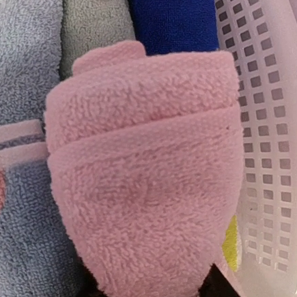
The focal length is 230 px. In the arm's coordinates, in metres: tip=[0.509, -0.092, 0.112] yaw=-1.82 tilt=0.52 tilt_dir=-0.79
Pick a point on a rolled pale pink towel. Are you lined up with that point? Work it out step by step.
Rolled pale pink towel: pixel (143, 203)
Going straight down, the gripper lands at: (156, 264)
Gap right in the picture ≈ -0.012 m
Gap up in the picture ≈ 0.037 m
Picture right, in the arm's axes = (cos(yaw), sin(yaw)) = (cos(-1.82), sin(-1.82)) = (-0.247, -0.969)
Picture up, in the arm's axes = (-sin(yaw), cos(yaw)) = (0.969, -0.247)
Move = gap right × picture right + gap up × picture up = -0.012 × (-0.247, -0.969) + 0.037 × (0.969, -0.247) = (0.039, 0.002) m
Target = tip + move = (0.509, -0.092) + (0.039, 0.002) = (0.548, -0.090) m
Distance to move = √(0.039² + 0.002²) = 0.039 m
Lined up (within 0.02 m)? 0.039 ≥ 0.02, so no
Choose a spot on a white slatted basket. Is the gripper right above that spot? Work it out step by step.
White slatted basket: pixel (272, 114)
Going straight down, the gripper lands at: (156, 264)
Gap right in the picture ≈ 0.077 m
Gap up in the picture ≈ 0.070 m
Picture right, in the arm's axes = (cos(yaw), sin(yaw)) = (cos(-1.82), sin(-1.82)) = (-0.247, -0.969)
Picture up, in the arm's axes = (-sin(yaw), cos(yaw)) = (0.969, -0.247)
Move = gap right × picture right + gap up × picture up = 0.077 × (-0.247, -0.969) + 0.070 × (0.969, -0.247) = (0.049, -0.092) m
Target = tip + move = (0.509, -0.092) + (0.049, -0.092) = (0.558, -0.184) m
Distance to move = √(0.049² + (-0.092)²) = 0.104 m
Lined up (within 0.02 m)? 0.104 ≥ 0.02, so no
